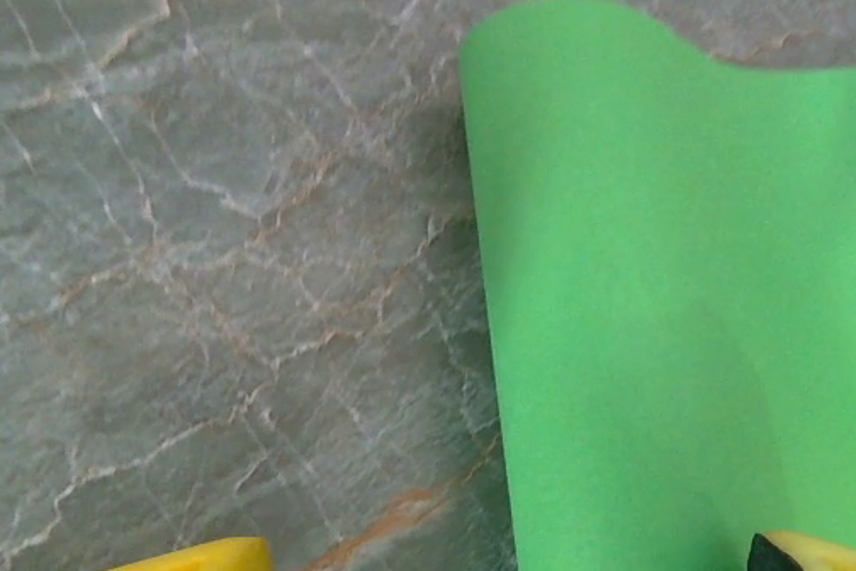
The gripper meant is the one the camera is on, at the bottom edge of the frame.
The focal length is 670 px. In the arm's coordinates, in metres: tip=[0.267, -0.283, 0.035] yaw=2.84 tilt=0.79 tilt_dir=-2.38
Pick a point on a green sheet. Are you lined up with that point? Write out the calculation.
Green sheet: at (722, 366)
Where the gripper would land if it went straight down: (506, 568)
Offset right in the picture ≈ 0.034 m
Offset up in the picture ≈ 0.028 m
Picture right, in the arm's axes = (cos(yaw), sin(yaw)) = (cos(2.84), sin(2.84)) = (-0.955, 0.297)
Picture up, in the arm's axes = (-sin(yaw), cos(yaw)) = (-0.297, -0.955)
Move = offset right × picture right + offset up × picture up = 0.034 × (-0.955, 0.297) + 0.028 × (-0.297, -0.955) = (-0.041, -0.017) m
New position = tip + move = (0.267, -0.283) + (-0.041, -0.017) = (0.226, -0.300) m
Distance to move = √((-0.041)² + (-0.017)²) = 0.044 m
Lined up (within 0.02 m)? 0.044 ≥ 0.02, so no
